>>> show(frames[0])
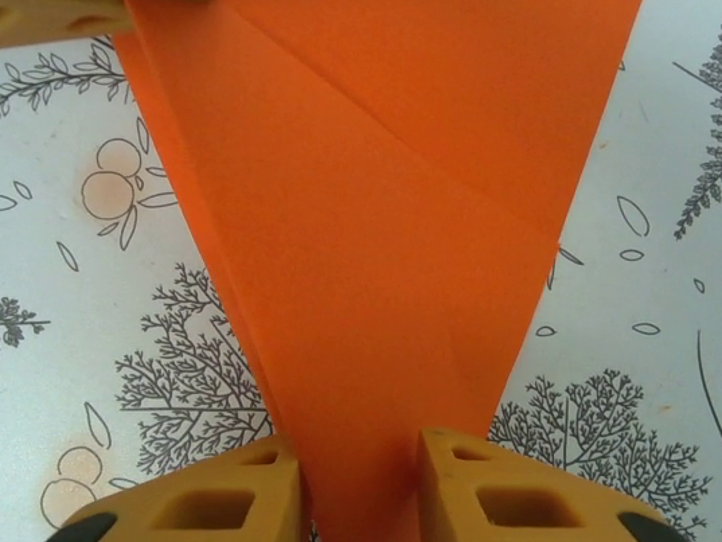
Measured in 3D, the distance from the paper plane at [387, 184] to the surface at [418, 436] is four centimetres.
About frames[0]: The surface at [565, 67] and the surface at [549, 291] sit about five centimetres from each other.
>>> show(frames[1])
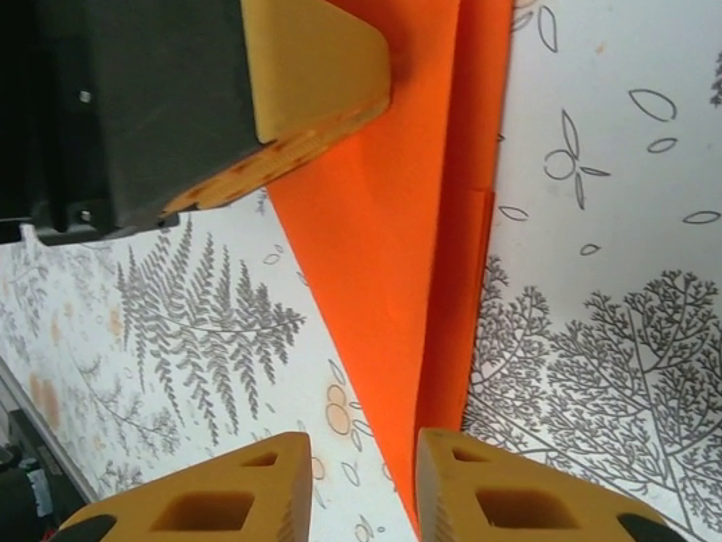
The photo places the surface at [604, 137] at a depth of eleven centimetres.
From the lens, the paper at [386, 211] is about fifteen centimetres away.
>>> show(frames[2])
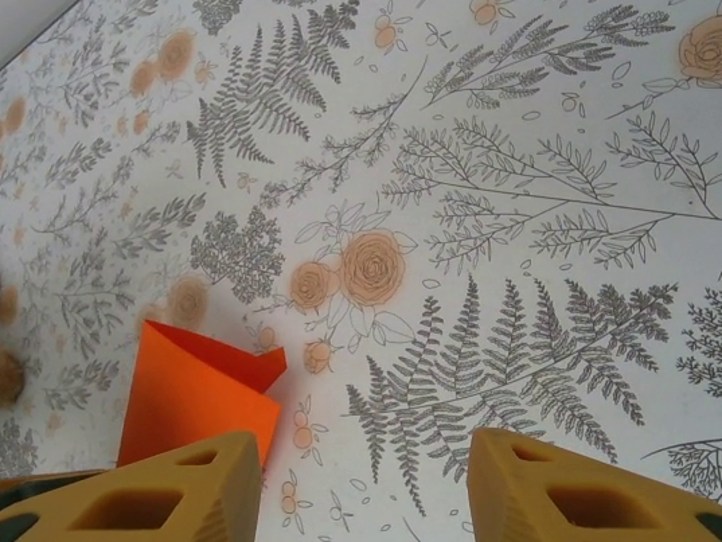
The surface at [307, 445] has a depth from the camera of twenty-nine centimetres.
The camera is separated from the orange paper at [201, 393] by twenty-eight centimetres.
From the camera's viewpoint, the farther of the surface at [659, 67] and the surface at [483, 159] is the surface at [483, 159].
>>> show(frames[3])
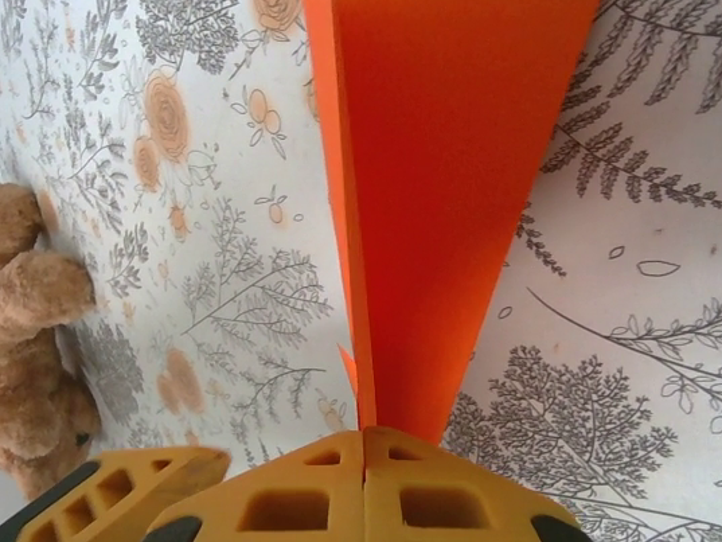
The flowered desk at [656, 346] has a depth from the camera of twelve centimetres.
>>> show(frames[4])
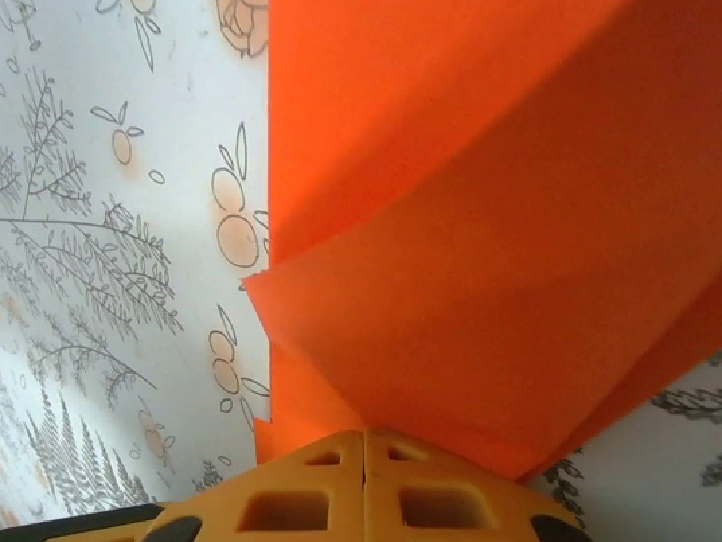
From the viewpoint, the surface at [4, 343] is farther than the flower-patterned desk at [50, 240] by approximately eight centimetres.
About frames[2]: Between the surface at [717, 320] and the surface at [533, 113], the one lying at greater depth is the surface at [533, 113].
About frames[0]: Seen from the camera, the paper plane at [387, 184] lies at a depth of nine centimetres.
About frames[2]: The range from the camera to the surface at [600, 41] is twenty-three centimetres.
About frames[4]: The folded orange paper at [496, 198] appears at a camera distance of six centimetres.
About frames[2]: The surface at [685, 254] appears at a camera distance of twenty centimetres.
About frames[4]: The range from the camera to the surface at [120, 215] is thirteen centimetres.
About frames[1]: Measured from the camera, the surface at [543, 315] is twelve centimetres away.
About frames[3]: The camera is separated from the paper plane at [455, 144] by thirteen centimetres.
